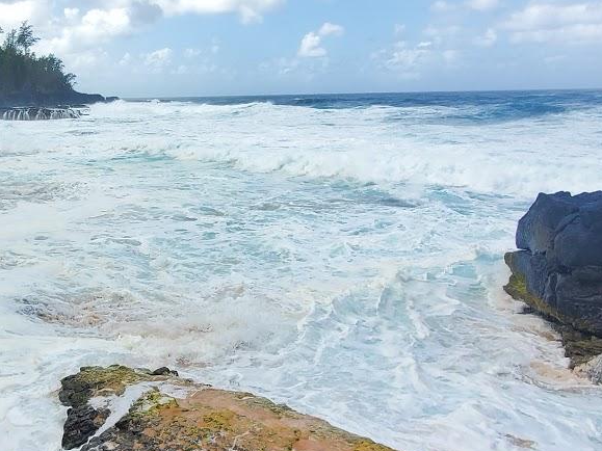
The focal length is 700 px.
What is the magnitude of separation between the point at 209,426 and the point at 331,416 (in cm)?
159

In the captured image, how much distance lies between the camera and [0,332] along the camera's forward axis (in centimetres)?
707

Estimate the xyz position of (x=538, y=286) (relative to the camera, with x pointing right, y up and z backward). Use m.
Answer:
(2.66, -0.71, -9.47)

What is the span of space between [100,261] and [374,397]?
5.38 metres

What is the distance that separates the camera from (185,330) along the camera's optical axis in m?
7.72

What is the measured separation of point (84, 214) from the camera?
14132 mm

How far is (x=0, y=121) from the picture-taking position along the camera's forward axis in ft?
148

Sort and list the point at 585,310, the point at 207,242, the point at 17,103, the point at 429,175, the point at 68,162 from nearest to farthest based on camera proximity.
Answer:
the point at 585,310 < the point at 207,242 < the point at 429,175 < the point at 68,162 < the point at 17,103

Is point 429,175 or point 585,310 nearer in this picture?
point 585,310

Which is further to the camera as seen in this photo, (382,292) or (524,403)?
(382,292)

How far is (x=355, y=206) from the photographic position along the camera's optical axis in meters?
16.2

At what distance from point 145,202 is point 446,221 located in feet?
20.9

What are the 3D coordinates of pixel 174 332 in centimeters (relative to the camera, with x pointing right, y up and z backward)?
(-143, -117, -766)

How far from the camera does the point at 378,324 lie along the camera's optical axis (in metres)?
8.52

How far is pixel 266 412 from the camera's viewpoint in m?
5.04

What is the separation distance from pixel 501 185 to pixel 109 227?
988cm

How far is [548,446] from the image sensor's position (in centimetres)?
591

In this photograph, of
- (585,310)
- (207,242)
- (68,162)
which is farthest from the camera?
(68,162)

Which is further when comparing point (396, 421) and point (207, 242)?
point (207, 242)

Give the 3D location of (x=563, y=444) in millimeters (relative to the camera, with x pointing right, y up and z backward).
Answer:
(1826, -1616, -5976)

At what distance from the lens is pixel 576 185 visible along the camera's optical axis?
59.2 ft

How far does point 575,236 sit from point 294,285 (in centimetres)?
327

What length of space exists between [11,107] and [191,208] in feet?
176
